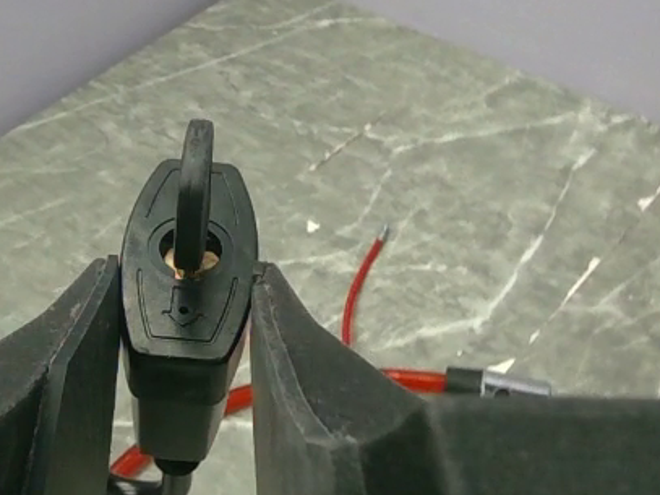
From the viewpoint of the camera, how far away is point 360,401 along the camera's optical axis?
0.260 feet

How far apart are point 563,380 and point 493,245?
0.115 metres

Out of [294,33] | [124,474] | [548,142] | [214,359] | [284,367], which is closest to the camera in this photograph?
[284,367]

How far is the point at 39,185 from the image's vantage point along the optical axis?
0.618 metres

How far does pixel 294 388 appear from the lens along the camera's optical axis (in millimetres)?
82

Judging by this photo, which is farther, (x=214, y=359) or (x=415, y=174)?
(x=415, y=174)

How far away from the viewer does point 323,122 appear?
0.658m

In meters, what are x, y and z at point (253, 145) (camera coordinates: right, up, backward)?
(-0.072, 0.095, -0.643)

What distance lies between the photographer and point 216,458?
453mm

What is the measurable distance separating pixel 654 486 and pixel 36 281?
573 millimetres

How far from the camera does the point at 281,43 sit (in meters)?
0.744

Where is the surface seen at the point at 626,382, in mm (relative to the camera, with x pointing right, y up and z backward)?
(182, -83, -484)

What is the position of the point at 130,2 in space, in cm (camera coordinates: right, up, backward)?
(-22.1, 27.2, -74.1)

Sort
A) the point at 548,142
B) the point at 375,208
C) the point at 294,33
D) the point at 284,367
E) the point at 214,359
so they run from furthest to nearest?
the point at 294,33, the point at 548,142, the point at 375,208, the point at 214,359, the point at 284,367

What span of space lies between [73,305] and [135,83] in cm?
65.3

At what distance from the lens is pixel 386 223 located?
576 mm

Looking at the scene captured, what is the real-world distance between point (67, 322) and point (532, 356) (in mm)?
435

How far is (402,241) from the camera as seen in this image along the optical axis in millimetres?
564

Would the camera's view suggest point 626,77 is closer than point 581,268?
No

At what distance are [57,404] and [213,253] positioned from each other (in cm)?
7.3

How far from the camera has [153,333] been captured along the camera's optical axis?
13.3 cm

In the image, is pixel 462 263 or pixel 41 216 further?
pixel 41 216
